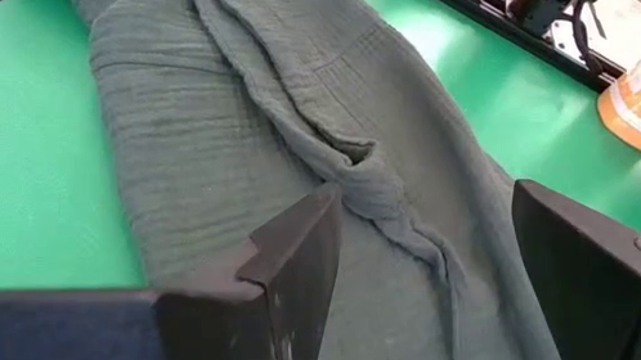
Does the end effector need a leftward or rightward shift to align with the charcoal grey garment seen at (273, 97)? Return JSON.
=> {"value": "left"}
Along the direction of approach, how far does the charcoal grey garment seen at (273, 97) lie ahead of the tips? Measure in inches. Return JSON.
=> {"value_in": 5.2}
